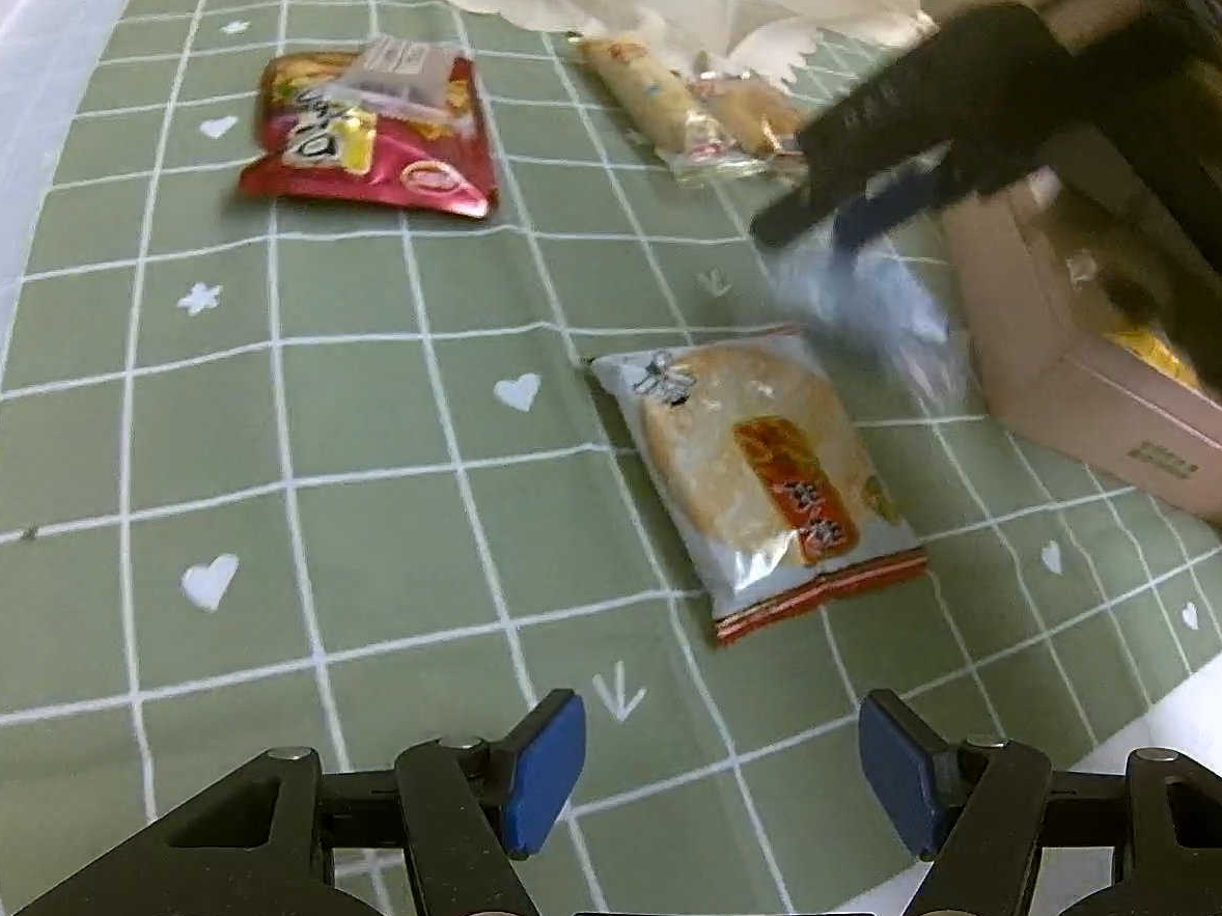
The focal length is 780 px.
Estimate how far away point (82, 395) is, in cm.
16.6
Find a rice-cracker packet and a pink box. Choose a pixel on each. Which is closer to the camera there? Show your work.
Rice-cracker packet: pixel (770, 477), depth ~ 23.1 cm
Pink box: pixel (1112, 382), depth ~ 30.4 cm
Comparison: 23.1 < 30.4
Answer: rice-cracker packet
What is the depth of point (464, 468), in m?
0.211
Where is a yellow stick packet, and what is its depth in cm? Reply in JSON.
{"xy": [649, 87], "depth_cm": 33.0}
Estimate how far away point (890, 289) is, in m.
0.350
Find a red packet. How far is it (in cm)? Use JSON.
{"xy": [368, 135], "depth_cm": 23.7}
